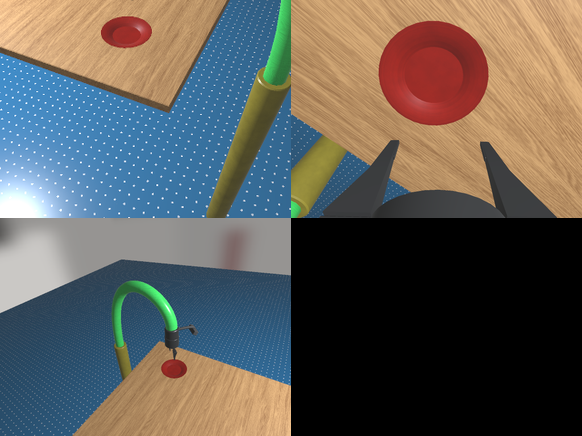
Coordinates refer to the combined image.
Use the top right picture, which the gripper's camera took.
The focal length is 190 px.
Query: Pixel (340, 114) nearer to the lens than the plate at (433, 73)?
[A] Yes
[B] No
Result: B
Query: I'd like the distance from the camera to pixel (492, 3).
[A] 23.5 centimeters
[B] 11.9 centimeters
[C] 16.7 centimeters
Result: A
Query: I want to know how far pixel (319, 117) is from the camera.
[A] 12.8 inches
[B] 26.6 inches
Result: A
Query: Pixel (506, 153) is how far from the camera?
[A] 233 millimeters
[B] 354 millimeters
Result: B
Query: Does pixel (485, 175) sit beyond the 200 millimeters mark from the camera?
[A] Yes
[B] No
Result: A
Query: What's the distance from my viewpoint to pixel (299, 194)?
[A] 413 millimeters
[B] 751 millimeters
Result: A
